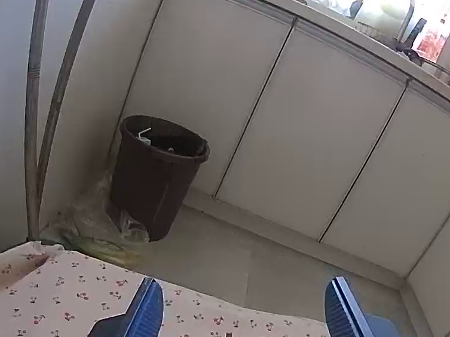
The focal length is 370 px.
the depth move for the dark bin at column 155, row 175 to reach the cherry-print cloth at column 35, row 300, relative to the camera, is closer
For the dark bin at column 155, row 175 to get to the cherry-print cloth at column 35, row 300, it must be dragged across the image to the left.
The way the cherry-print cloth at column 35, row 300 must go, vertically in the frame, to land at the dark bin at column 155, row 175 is up.
